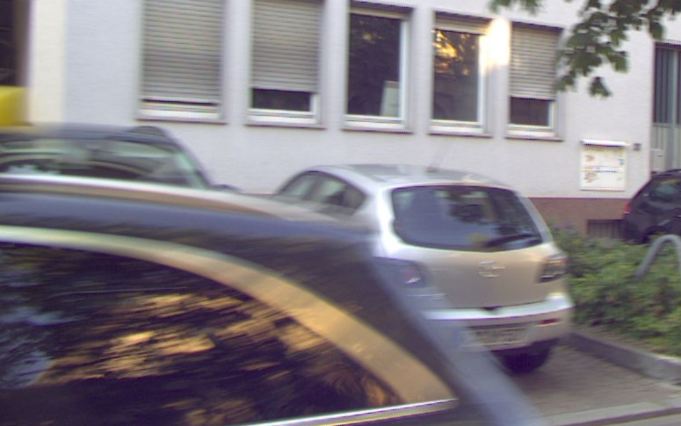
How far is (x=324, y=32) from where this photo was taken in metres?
11.7

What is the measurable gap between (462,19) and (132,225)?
38.3 ft

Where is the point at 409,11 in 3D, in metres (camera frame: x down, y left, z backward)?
(-2.77, -0.99, -12.22)

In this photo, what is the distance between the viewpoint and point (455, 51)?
13.6 meters

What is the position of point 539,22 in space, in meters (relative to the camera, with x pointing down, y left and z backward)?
(-2.89, -3.14, -13.25)

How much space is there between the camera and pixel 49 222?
155 centimetres

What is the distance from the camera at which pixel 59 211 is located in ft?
5.19

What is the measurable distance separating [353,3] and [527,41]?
299cm

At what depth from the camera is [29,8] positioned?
1027 centimetres

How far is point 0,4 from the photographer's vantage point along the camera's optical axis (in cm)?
1282

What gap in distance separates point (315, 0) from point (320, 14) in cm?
22

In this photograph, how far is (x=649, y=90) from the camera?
17.4m

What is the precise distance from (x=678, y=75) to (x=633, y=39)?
337 centimetres

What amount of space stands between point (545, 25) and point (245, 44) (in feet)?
16.2

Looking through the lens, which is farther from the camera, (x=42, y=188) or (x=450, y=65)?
(x=450, y=65)

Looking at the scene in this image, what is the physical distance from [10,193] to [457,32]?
503 inches

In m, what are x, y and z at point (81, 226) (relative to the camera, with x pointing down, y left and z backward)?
(0.02, 0.45, -1.60)

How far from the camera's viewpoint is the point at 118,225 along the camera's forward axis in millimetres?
1608

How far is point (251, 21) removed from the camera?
1146 cm
